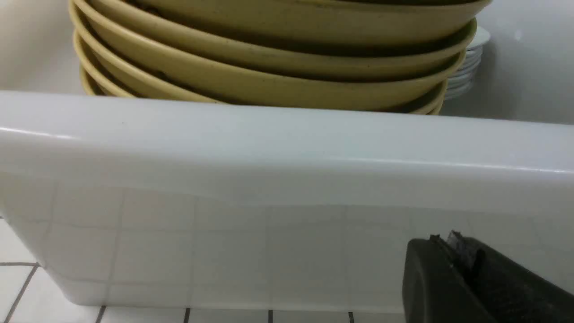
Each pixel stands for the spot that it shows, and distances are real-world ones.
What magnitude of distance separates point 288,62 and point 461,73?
29.2 cm

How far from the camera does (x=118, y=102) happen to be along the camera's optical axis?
13.6 centimetres

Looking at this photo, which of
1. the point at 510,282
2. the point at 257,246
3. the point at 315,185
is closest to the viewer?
the point at 510,282

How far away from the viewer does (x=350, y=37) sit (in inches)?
5.99

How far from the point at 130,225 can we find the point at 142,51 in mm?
76

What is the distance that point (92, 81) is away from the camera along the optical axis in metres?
0.216

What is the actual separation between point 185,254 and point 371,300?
11.2 centimetres

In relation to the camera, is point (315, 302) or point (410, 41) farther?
point (315, 302)

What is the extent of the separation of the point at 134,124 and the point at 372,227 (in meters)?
0.106

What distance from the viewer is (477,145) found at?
0.137 metres

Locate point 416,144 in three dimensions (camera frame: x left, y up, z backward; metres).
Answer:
(-0.042, 0.007, -0.134)

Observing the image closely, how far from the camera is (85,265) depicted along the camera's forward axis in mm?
213

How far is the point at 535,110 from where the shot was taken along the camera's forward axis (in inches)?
13.53

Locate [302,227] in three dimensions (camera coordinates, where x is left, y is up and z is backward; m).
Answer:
(-0.006, -0.027, -0.177)

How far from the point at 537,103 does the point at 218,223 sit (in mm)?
301

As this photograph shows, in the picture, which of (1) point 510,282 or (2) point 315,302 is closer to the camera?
(1) point 510,282

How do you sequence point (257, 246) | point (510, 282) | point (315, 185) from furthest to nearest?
point (257, 246)
point (315, 185)
point (510, 282)

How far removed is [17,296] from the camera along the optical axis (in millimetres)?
241

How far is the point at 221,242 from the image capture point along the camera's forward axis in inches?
7.40

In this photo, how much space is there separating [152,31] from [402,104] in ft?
0.377

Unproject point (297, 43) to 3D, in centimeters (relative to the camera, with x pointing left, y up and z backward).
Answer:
(-0.3, 4.6, -15.2)

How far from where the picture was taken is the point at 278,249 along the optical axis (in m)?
0.194

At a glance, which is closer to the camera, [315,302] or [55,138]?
[55,138]
